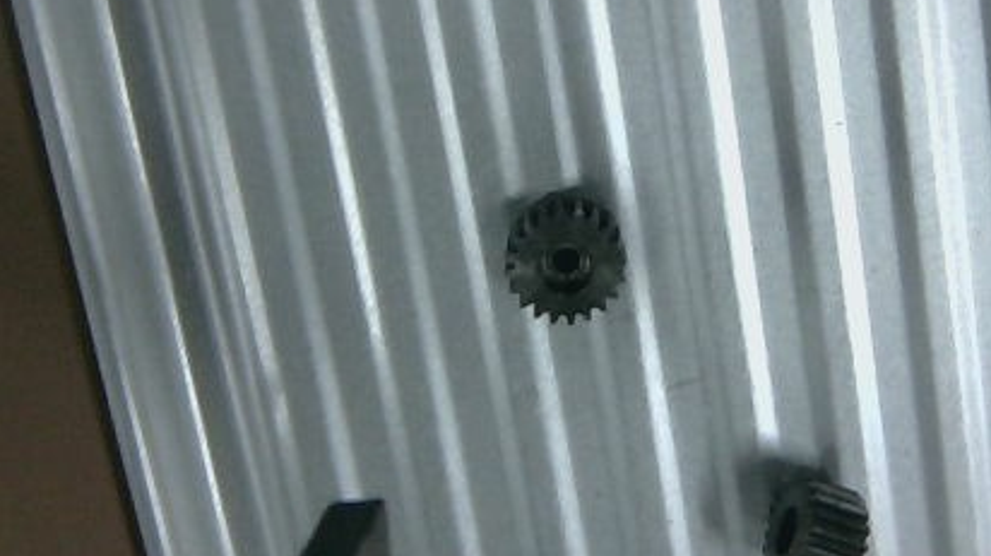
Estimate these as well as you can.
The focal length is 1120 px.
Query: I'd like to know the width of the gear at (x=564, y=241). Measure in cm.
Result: About 2.0 cm.
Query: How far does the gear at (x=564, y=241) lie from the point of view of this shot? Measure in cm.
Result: 19.3 cm from the camera.
